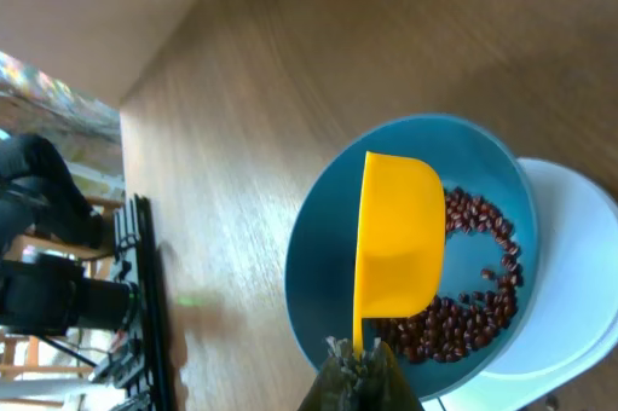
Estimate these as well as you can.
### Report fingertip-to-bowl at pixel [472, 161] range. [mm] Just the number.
194

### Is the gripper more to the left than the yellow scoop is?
yes

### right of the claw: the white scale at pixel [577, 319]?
yes

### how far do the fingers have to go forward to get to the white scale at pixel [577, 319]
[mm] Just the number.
103

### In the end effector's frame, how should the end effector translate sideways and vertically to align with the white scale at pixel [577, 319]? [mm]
right: 116, down: 71

